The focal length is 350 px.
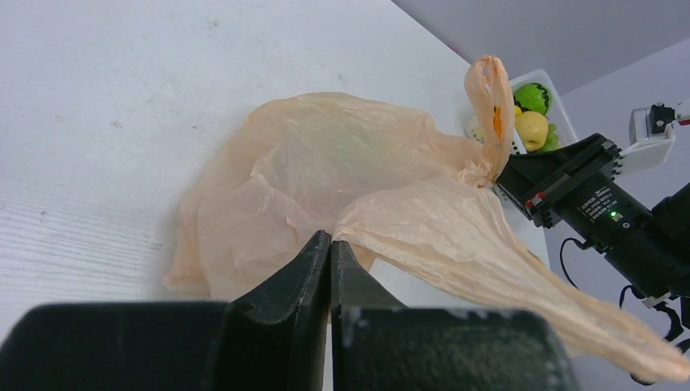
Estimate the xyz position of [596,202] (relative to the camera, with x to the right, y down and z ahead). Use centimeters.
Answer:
(23.4, 0.2, 32.3)

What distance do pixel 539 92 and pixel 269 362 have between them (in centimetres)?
85.4

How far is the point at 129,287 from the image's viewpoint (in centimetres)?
29.7

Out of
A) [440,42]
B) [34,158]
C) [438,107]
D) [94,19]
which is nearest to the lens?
[34,158]

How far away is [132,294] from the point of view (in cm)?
29.7

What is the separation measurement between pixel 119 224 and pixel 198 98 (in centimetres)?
15.8

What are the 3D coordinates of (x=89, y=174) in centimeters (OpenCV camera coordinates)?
(-21.9, -2.2, 30.1)

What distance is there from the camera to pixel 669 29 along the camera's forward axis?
0.741 metres

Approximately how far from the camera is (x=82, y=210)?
0.954ft

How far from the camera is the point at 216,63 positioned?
16.05 inches

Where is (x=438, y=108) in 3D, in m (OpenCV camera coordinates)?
(0.188, -0.178, 0.688)

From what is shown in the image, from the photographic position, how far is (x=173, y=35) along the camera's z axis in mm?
385

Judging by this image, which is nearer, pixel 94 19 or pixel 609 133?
pixel 94 19

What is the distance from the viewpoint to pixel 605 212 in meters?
0.316

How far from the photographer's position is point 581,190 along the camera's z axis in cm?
33.3

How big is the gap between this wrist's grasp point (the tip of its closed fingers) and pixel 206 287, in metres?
0.215

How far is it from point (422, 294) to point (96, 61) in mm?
480

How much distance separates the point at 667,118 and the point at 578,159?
78 millimetres

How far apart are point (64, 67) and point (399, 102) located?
1.524ft

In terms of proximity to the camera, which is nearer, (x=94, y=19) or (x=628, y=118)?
(x=94, y=19)

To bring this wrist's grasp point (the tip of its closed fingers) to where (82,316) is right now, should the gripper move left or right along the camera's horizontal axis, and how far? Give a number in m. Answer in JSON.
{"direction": "left", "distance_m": 0.019}

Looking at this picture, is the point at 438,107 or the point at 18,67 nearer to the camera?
the point at 18,67

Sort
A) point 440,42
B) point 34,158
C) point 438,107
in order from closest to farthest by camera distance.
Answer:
point 34,158, point 438,107, point 440,42

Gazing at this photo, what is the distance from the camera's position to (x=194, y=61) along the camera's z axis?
1.286ft

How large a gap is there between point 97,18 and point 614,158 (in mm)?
515

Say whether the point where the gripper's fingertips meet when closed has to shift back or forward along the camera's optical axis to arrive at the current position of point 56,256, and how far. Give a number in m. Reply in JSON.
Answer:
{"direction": "forward", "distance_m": 0.123}

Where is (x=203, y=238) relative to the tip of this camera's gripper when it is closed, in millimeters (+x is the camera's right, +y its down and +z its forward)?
(-114, 15, 148)
